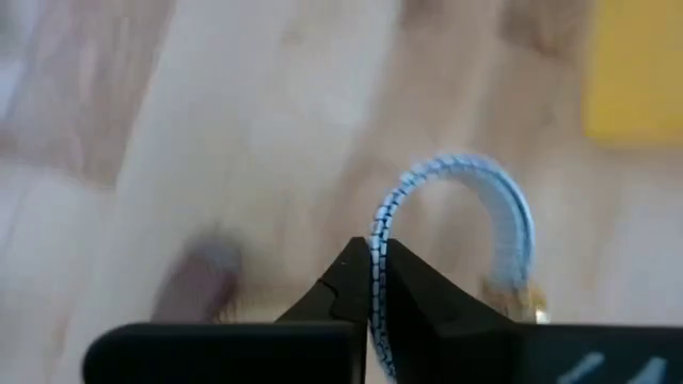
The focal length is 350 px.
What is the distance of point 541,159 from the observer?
163 millimetres

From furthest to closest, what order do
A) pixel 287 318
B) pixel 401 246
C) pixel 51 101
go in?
pixel 51 101 > pixel 401 246 > pixel 287 318

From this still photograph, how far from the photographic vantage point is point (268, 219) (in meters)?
0.151

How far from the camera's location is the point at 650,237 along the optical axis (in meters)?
0.170

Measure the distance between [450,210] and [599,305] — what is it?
0.295 ft

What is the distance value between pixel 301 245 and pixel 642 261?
0.550 ft

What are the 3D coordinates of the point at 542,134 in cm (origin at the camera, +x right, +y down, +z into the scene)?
(9.5, -2.7, 16.2)

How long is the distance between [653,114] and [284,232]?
7.23 inches

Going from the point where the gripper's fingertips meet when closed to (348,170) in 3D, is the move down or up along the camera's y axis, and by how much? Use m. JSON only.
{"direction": "up", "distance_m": 0.029}

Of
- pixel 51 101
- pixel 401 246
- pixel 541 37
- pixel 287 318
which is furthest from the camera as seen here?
pixel 541 37

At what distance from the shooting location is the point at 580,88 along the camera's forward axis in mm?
163

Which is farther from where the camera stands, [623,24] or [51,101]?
[623,24]

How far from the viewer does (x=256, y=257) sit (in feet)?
0.496

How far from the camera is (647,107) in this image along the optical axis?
165mm

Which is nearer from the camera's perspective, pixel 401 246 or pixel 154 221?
pixel 401 246

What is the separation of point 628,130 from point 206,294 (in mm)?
206

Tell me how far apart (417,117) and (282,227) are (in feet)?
0.255

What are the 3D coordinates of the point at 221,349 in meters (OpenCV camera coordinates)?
(-0.013, 0.016, 0.036)

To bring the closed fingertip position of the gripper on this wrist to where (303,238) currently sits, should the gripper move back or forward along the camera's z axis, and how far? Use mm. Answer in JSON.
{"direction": "forward", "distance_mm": 44}

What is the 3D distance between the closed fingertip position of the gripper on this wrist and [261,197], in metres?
0.063

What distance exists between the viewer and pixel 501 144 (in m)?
0.160

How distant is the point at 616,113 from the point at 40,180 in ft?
0.846

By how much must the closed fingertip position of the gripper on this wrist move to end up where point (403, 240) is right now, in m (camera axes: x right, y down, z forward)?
(0.018, 0.003, 0.048)

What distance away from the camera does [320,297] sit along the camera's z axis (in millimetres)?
68

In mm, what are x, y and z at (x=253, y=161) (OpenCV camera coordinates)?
(-37, -14, 150)

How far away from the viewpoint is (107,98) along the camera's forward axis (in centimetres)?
14.2

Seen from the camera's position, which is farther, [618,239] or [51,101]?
[618,239]
